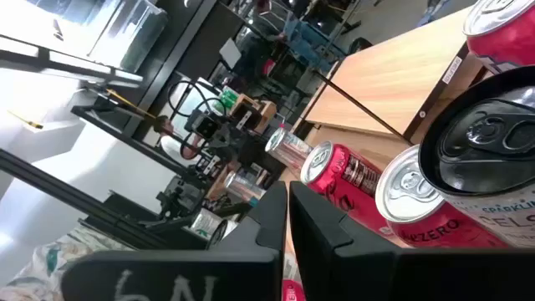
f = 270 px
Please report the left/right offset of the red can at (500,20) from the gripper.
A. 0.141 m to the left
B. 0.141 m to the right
B. 0.141 m to the right
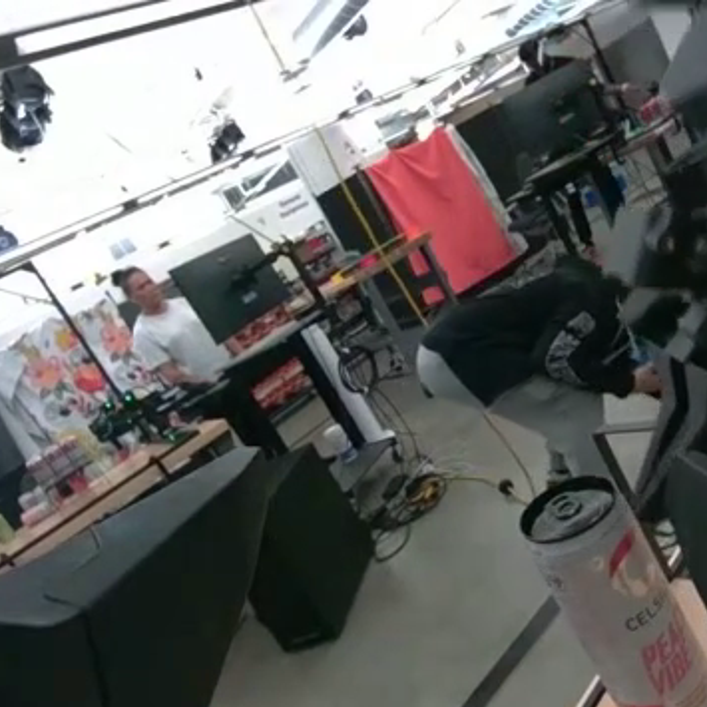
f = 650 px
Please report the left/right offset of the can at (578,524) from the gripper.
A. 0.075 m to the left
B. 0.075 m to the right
B. 0.075 m to the right
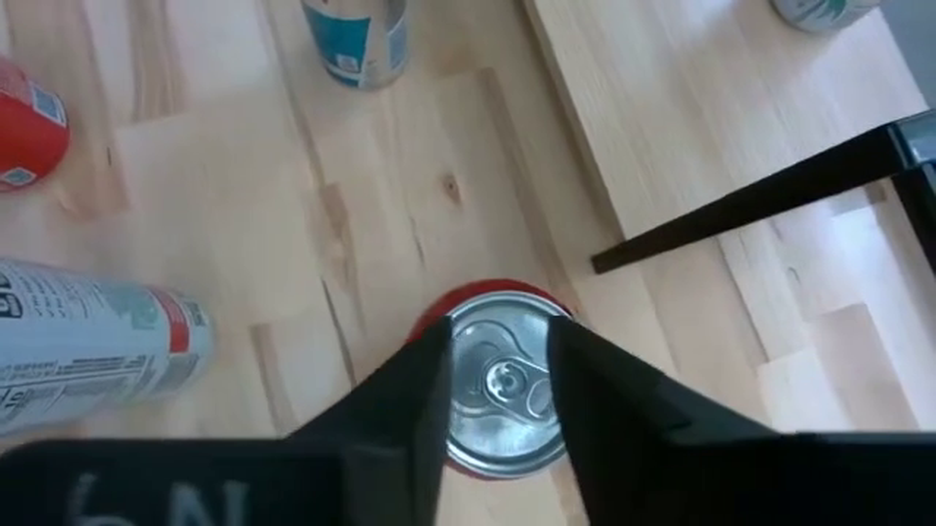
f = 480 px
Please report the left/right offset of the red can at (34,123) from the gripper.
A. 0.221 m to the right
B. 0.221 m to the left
B. 0.221 m to the left
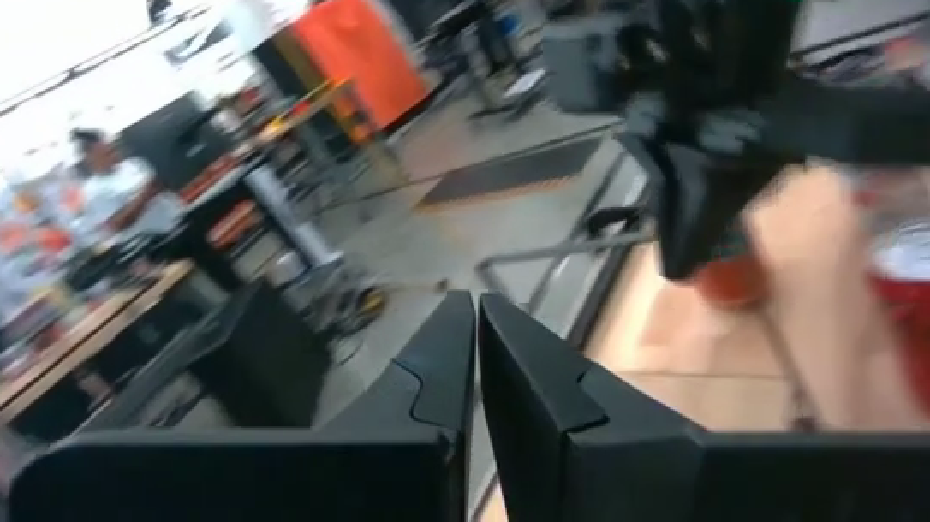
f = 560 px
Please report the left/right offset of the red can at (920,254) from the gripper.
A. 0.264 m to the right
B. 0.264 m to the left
A. 0.264 m to the right
